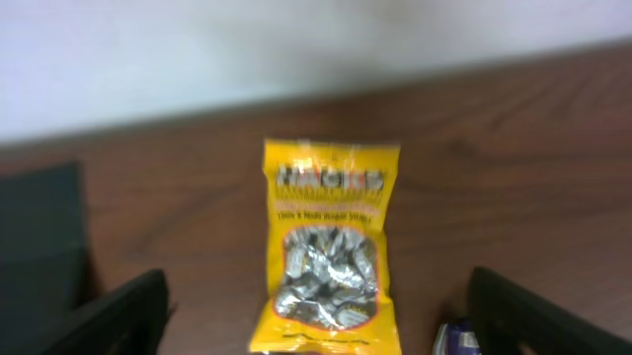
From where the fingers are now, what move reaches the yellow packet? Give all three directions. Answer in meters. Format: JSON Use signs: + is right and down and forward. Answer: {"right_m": 0.011, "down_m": 0.121, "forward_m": 0.100}
